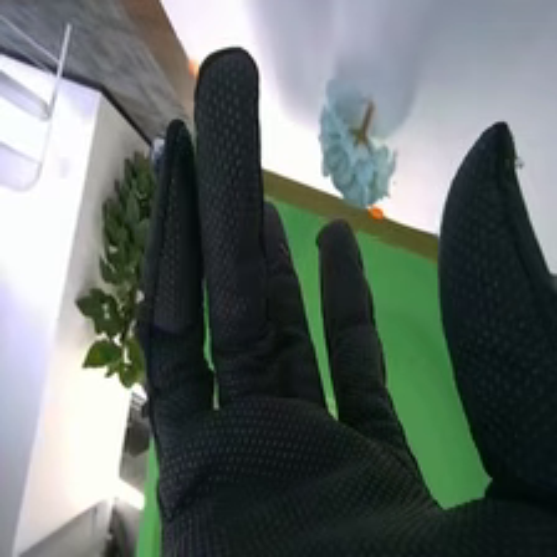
Query: Tell me the distance between the camera and the surface at (456, 488).
Result: 1.01 m.
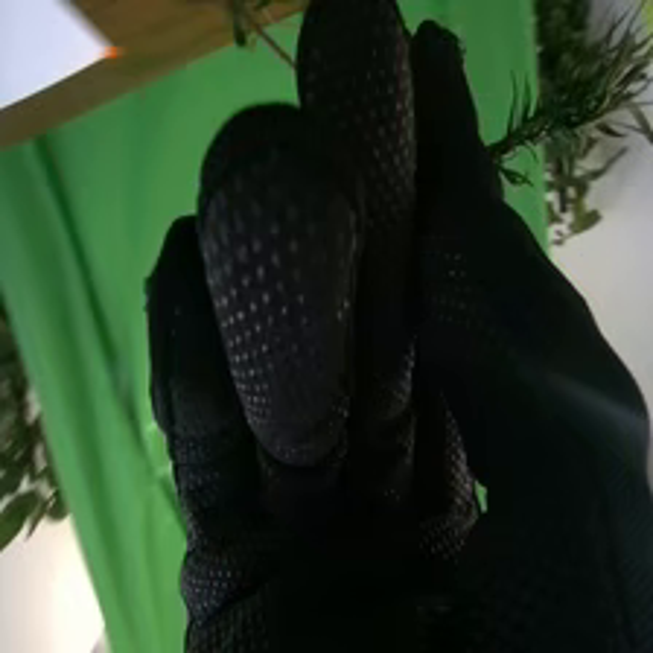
Query: Tell me the distance between the camera and the surface at (62, 351).
Result: 1.19 m.
